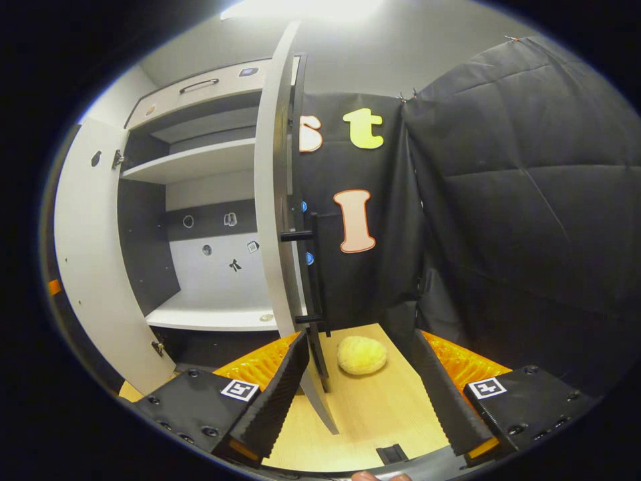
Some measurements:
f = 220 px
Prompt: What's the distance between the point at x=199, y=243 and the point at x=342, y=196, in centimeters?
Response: 60.3 centimetres

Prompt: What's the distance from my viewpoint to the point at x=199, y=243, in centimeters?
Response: 55.2 centimetres

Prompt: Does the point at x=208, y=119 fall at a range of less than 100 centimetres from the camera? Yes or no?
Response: Yes

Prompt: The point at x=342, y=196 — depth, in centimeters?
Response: 89.1 centimetres

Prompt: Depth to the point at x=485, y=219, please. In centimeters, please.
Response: 50.7 centimetres

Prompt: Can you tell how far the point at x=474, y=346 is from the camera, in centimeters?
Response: 58.6 centimetres

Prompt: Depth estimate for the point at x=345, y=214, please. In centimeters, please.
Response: 89.6 centimetres

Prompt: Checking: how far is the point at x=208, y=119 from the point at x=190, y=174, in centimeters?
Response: 19.6 centimetres

